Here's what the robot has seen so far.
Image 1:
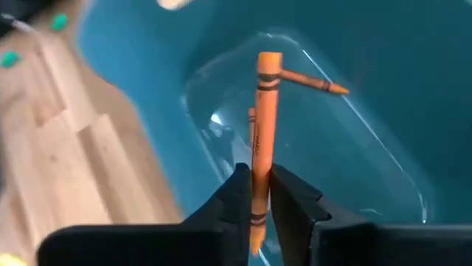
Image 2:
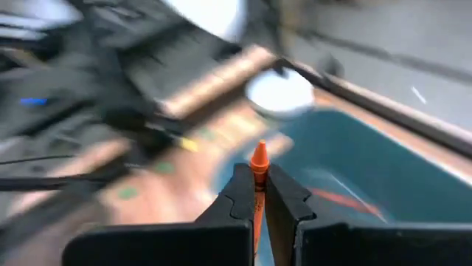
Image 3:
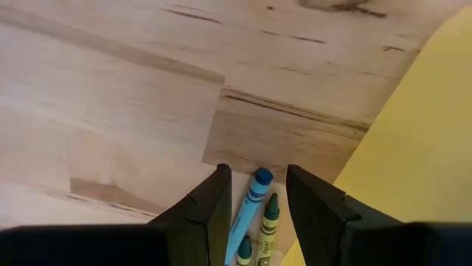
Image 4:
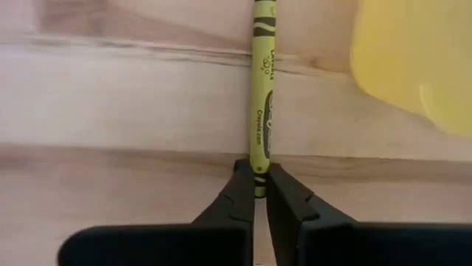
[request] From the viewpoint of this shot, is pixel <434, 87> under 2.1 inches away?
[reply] Nope.
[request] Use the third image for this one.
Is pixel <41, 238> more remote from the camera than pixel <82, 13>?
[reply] Nope.
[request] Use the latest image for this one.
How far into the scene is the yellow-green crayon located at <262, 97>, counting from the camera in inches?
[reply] It's roughly 3.8 inches from the lens.
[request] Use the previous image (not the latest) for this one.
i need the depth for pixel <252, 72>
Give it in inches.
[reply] That's 2.9 inches.
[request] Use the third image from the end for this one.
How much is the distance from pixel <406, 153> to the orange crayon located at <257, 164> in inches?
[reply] Somewhere around 8.3 inches.
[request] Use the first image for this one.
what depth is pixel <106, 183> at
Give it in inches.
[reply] Somewhere near 10.1 inches.
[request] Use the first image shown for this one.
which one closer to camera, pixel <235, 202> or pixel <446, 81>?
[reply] Pixel <235, 202> is in front.
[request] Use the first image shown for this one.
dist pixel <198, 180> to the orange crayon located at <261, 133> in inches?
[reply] I get 4.5 inches.
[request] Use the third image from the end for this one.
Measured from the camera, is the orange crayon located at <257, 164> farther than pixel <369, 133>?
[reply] Nope.
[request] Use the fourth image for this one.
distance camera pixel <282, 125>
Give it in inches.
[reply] Pixel <282, 125> sits about 4.2 inches away.
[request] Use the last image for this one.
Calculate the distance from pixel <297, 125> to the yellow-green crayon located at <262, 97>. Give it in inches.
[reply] My estimate is 0.9 inches.
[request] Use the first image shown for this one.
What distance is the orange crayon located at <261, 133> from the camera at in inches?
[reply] Its depth is about 3.7 inches.
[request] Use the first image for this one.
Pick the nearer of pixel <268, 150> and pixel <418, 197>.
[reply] Pixel <268, 150> is nearer.
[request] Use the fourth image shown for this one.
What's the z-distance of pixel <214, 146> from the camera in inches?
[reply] It's about 4.2 inches away.
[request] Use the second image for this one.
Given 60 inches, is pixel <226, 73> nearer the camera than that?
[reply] Yep.
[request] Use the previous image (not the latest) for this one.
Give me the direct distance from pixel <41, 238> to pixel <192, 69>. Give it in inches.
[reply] Close to 2.1 inches.
